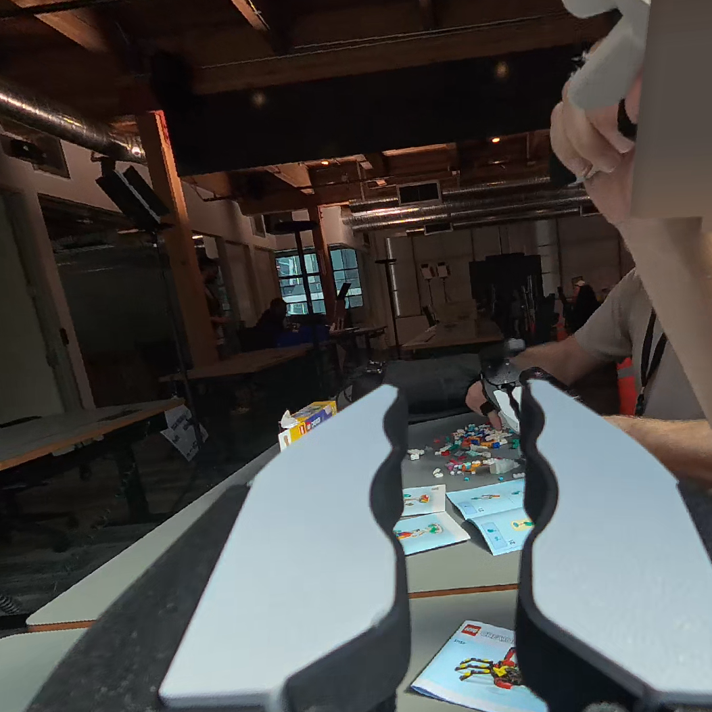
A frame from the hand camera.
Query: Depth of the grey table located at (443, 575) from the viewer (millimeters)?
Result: 600mm
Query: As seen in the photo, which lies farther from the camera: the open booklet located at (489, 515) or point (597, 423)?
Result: the open booklet located at (489, 515)
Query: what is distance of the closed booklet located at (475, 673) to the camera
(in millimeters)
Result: 419mm
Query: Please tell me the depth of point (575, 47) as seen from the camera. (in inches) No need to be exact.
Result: 179in
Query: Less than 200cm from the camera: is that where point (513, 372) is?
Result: yes
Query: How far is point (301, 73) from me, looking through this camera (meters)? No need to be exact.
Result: 5.08m
